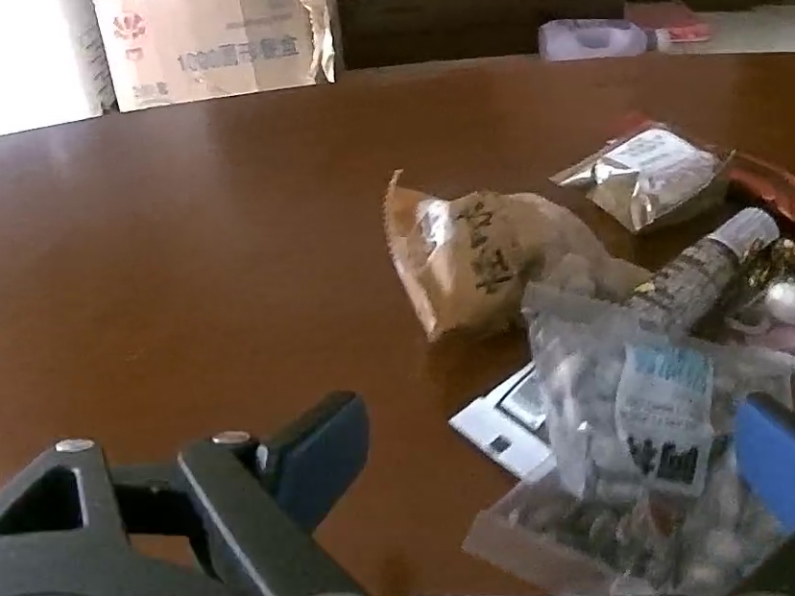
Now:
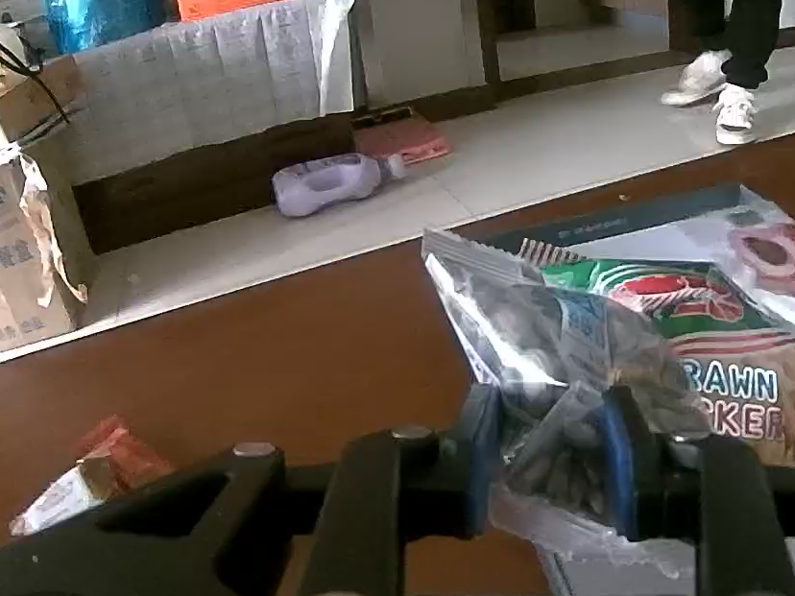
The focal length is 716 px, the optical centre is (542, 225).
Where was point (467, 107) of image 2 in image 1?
[725, 4]
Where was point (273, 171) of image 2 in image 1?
[540, 21]
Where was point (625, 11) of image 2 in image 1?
out of view
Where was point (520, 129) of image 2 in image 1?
[776, 33]
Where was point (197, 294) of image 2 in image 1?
hidden
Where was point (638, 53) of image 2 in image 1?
out of view
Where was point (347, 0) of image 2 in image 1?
out of view
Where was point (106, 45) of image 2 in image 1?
out of view
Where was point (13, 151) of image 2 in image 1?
out of view
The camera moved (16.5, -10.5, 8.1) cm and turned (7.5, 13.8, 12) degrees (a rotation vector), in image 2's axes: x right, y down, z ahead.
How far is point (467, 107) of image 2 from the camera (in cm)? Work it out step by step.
In image 1: (725, 4)
Lens distortion: too large to triangulate
Depth by eye ≈ 242.1 cm
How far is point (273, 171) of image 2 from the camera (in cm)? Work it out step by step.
In image 1: (540, 21)
Lens distortion: too large to triangulate
Depth by eye ≈ 180.0 cm
